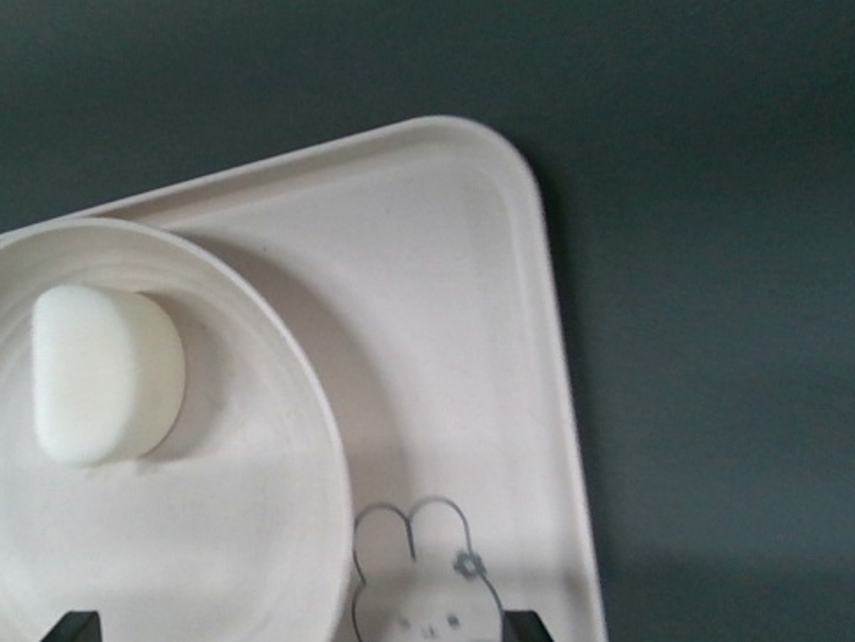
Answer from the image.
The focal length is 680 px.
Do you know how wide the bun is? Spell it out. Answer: two inches
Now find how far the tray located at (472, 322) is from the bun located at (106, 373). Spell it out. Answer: five inches
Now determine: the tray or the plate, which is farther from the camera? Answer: the plate
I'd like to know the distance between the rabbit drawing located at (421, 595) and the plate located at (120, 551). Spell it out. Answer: five inches
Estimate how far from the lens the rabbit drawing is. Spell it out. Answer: nine inches
